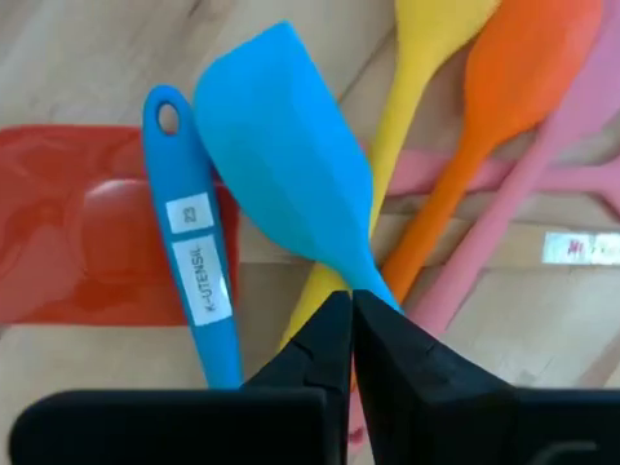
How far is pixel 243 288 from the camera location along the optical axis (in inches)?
5.72

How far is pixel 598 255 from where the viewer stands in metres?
0.17

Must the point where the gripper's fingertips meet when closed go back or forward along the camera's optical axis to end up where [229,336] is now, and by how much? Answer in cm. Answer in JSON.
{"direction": "forward", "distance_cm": 1.9}

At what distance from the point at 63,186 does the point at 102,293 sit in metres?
0.03

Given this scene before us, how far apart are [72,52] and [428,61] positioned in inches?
4.30

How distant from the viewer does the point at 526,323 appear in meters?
0.17

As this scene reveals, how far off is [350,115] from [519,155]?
0.216 ft

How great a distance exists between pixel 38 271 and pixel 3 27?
72 millimetres

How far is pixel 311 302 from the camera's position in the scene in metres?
0.14

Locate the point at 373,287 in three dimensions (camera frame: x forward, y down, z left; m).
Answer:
(0.130, 0.017, -0.020)

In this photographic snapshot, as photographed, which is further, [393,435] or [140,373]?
[140,373]

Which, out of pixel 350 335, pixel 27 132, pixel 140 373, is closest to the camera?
pixel 350 335

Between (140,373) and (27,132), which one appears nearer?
(27,132)

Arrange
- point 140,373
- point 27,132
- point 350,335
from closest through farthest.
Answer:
point 350,335 < point 27,132 < point 140,373

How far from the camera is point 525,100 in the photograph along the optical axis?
14.0cm

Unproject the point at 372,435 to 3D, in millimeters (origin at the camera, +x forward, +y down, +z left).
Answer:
(83, 41, -13)

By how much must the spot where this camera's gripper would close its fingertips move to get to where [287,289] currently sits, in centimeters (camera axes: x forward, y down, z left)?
(3.8, 0.0, 1.9)

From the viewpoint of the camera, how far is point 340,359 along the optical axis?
0.07 metres

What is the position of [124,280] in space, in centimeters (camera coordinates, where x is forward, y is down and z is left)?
(13.1, 1.5, 5.8)

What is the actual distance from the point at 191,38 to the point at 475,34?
0.306ft

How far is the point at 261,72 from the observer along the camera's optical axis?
113 mm

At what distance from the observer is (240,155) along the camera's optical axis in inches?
4.52

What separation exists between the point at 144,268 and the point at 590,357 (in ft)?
0.63

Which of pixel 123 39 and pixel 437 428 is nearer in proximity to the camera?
pixel 437 428

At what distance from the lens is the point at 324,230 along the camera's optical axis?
0.12 m

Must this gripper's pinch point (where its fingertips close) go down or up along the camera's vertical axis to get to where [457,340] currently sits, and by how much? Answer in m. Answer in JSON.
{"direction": "down", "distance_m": 0.024}

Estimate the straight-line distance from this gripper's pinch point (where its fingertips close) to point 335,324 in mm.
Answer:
28
